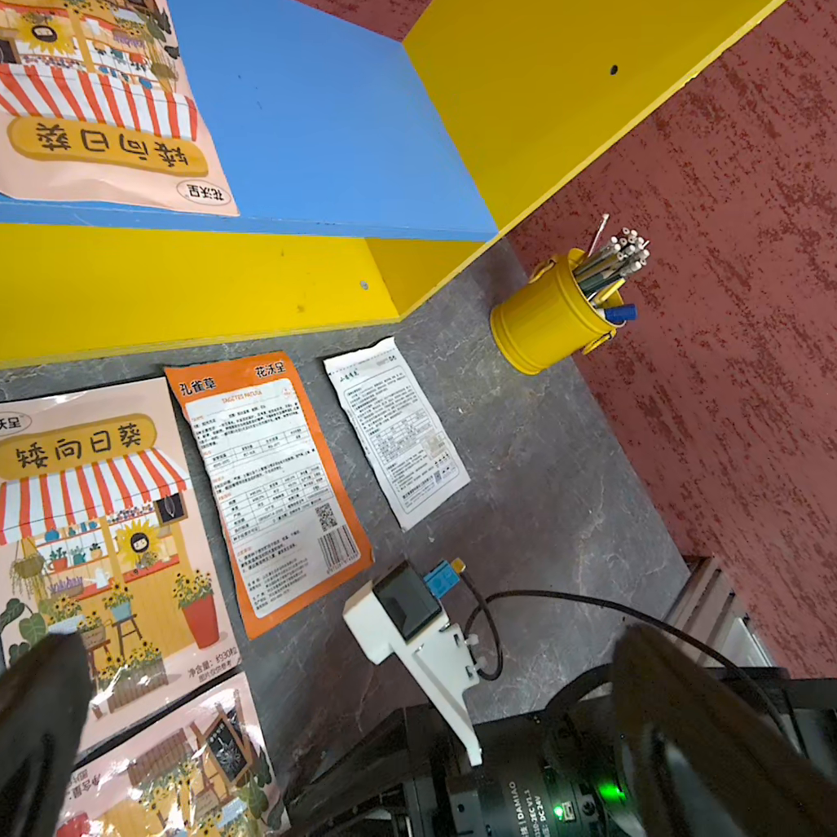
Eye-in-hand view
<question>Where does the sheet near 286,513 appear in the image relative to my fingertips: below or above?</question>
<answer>above</answer>
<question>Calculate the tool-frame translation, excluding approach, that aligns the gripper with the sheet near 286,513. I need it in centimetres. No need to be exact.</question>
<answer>left: 4, then down: 18</answer>
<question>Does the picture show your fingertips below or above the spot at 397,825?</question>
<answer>above</answer>
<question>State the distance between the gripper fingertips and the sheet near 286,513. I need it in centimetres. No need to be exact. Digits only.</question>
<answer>30</answer>
